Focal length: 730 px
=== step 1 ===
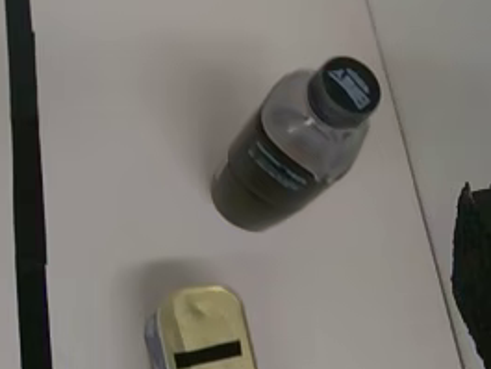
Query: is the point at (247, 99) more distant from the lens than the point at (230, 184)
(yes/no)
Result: yes
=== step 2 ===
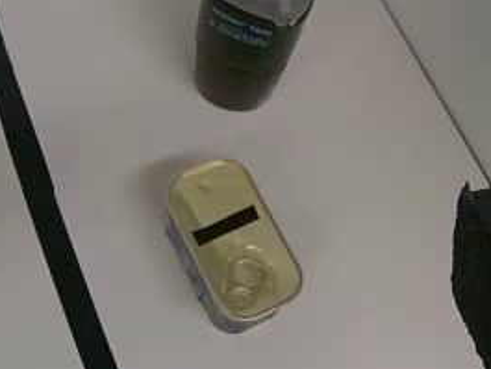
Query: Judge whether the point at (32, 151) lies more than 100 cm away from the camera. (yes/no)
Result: no
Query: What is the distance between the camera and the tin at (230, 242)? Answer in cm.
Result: approx. 44.4 cm
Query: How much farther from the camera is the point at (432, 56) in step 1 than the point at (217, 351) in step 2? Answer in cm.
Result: 13.4 cm
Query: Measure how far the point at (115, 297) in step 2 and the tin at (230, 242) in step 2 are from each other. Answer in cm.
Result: approx. 8.3 cm
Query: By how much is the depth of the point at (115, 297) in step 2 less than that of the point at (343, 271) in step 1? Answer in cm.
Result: 9.2 cm
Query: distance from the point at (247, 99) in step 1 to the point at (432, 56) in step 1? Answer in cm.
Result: approx. 15.7 cm
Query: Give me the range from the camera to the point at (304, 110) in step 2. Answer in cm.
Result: approx. 54.5 cm
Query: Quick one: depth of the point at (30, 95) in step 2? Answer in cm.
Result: approx. 51.0 cm
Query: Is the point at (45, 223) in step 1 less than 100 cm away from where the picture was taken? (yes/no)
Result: yes
